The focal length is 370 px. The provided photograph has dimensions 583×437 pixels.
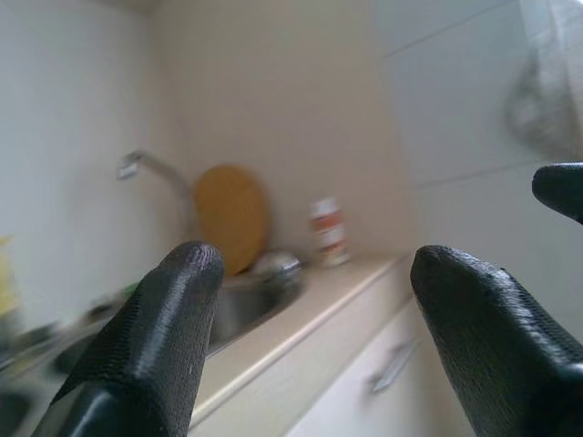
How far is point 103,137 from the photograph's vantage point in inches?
32.70

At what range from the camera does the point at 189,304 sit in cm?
7.3

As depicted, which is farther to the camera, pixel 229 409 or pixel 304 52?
pixel 304 52

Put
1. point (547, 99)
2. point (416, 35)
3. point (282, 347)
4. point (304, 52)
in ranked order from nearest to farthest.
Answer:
point (282, 347) → point (547, 99) → point (416, 35) → point (304, 52)

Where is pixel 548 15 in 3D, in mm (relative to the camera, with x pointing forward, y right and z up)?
(548, 378, 300)

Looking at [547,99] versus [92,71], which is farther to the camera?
[92,71]

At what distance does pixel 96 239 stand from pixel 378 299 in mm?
600

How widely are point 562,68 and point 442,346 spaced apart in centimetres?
64.2

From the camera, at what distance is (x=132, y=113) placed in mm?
890

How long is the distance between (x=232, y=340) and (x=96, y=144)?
0.614 metres

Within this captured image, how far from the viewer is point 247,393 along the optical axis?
0.306m

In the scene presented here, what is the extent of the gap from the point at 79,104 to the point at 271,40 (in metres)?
0.445

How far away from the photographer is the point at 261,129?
0.864m

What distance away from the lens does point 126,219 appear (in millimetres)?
838

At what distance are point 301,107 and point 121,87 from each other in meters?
0.439

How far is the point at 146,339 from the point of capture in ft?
0.195

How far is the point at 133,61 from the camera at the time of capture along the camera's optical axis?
91.7cm

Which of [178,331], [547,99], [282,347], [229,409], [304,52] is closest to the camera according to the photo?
[178,331]

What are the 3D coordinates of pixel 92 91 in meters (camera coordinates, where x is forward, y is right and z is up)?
(0.832, -0.454, 0.284)

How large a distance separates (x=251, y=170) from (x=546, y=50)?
0.600m

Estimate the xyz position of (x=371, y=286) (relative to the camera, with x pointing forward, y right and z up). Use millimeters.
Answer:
(549, 114, -103)

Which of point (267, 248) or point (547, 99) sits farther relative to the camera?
point (267, 248)

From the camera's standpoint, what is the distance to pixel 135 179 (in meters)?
0.868
